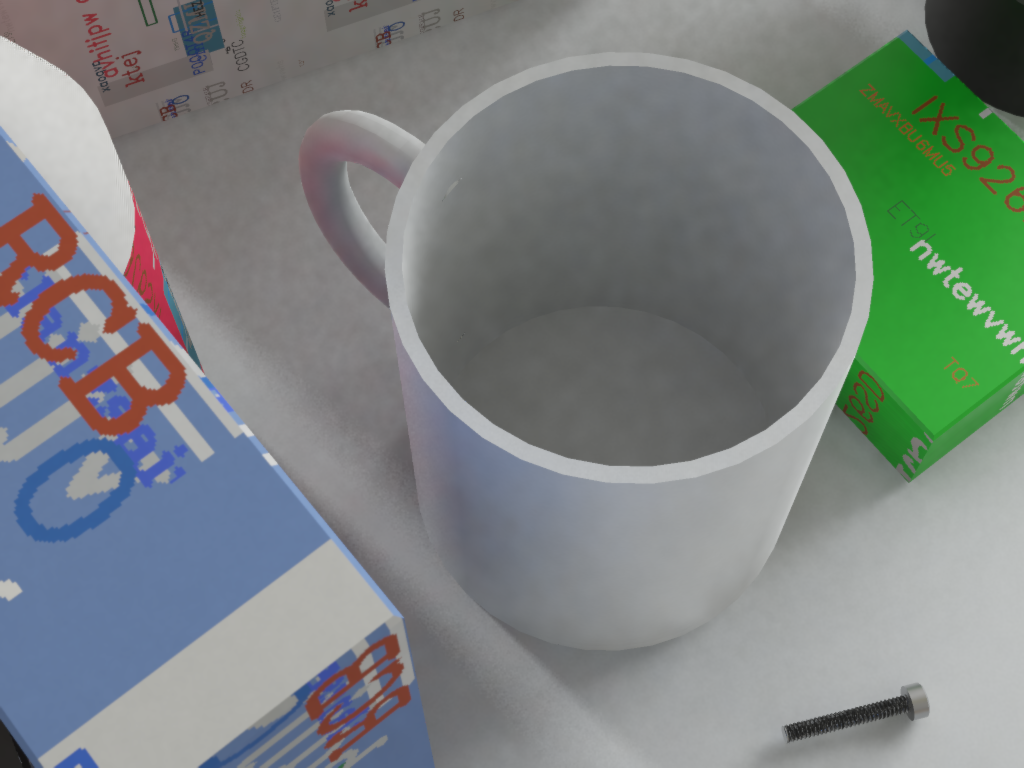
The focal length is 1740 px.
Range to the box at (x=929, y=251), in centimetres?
Approx. 39.1 cm.
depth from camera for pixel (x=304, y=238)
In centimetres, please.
Approx. 42.3 cm.
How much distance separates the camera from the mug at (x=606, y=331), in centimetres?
Approx. 40.8 cm.
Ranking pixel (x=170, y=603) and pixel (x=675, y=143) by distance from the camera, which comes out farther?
Pixel (x=675, y=143).
